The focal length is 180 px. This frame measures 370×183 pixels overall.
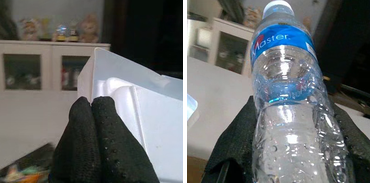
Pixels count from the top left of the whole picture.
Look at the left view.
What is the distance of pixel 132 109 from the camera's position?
13.9cm

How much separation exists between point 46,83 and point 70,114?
40.48 inches

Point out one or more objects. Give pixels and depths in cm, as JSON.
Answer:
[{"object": "colourful wrapper", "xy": [5, 182], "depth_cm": 22.6}]

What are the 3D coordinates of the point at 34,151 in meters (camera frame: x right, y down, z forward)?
(-0.091, 0.095, 0.281)

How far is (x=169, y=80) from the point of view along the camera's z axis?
0.166 metres

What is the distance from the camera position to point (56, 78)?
1.081 m

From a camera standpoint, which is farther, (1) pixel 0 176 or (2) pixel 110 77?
(1) pixel 0 176

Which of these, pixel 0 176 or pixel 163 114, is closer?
pixel 163 114

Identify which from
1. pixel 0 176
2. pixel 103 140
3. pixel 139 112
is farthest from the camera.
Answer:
pixel 0 176

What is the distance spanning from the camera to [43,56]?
103.4cm

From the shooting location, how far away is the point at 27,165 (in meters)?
0.257

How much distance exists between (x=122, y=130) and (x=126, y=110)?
0.221 feet

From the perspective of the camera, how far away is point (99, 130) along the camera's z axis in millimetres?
69

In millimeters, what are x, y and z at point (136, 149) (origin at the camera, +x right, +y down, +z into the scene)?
(15, 20, 64)

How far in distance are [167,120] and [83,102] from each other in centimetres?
9.2

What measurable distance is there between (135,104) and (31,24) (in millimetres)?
1201

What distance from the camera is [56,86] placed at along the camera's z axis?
1093 mm

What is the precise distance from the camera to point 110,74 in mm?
153
